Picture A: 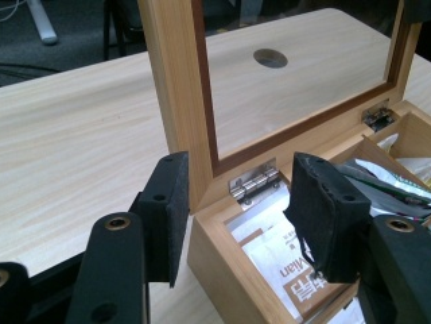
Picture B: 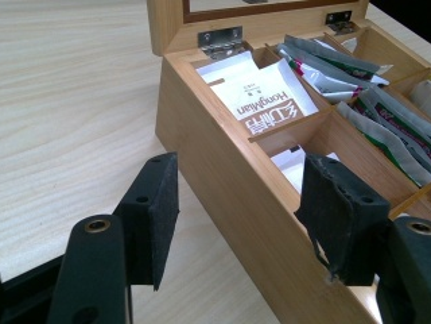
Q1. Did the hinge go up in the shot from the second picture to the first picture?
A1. no

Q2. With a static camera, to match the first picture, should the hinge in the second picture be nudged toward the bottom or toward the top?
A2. toward the bottom

